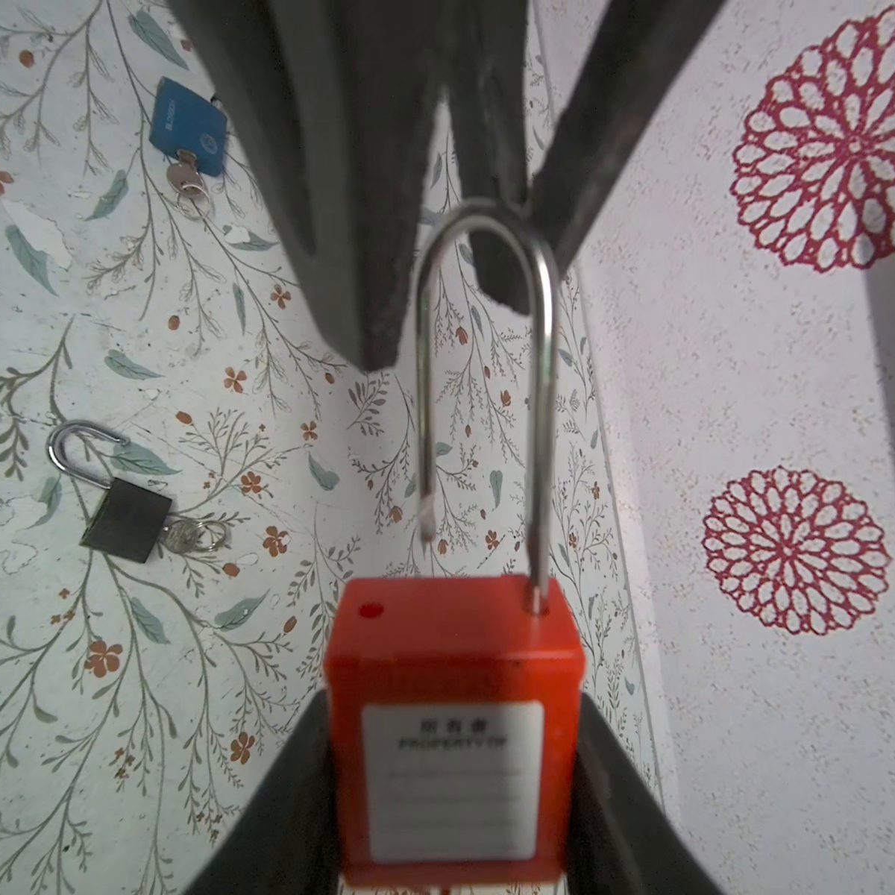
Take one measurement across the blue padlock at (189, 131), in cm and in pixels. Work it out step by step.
Actual size ≈ 3.8 cm
Edges: (176, 158), (206, 99)
Size in pixels = √((206 − 176)² + (158 − 99)²) = 66 px
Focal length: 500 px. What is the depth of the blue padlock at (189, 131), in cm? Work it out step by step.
Depth = focal length × actual size / size in pixels = 500 × 3.8 / 66 = 28.8 cm
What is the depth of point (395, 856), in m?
0.079
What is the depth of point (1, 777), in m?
0.207
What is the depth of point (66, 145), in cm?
25.0
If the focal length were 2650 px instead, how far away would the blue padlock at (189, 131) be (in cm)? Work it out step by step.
Depth = focal length × actual size / size in pixels = 2650 × 3.8 / 66 = 152.6 cm
